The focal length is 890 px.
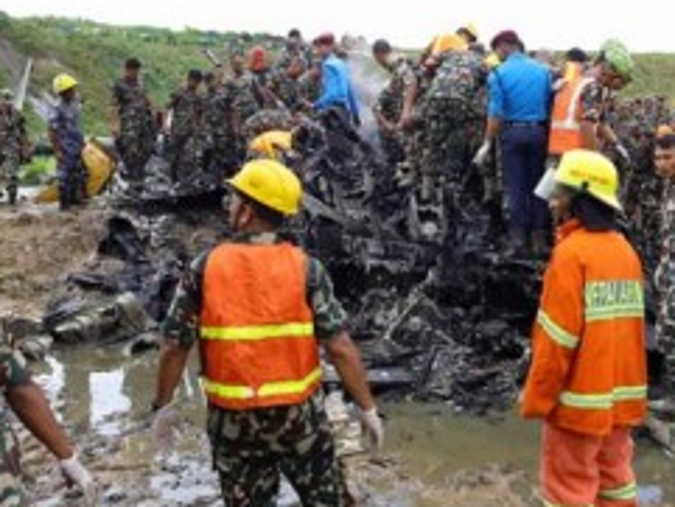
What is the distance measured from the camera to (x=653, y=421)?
21.4 ft

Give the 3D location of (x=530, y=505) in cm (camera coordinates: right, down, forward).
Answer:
(117, 150, 542)

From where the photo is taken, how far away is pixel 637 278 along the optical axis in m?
4.08

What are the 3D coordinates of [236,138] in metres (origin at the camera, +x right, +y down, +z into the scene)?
(-1.54, -1.80, 13.79)

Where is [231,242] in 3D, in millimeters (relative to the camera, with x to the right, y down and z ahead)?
(-430, -54, 3698)

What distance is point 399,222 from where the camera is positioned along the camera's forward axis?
952cm

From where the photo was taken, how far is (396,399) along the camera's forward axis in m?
7.20

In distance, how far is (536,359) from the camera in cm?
406

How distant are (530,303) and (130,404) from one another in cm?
345

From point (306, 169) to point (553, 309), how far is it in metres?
6.49

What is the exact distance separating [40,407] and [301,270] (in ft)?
3.59

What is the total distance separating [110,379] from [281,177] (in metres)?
4.90

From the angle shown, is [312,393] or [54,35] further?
[54,35]

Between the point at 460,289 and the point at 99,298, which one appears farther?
the point at 99,298

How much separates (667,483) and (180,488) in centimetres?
310

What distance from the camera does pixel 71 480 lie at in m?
3.69

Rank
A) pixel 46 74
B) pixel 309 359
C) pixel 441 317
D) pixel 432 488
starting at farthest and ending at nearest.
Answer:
pixel 46 74, pixel 441 317, pixel 432 488, pixel 309 359

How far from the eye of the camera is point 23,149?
55.9ft

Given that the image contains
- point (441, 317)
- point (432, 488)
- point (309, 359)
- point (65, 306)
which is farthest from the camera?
point (65, 306)

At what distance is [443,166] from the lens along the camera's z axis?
889cm

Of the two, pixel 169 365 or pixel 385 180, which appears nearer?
pixel 169 365

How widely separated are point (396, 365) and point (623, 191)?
3.74 metres

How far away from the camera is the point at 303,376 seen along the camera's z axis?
3.63m
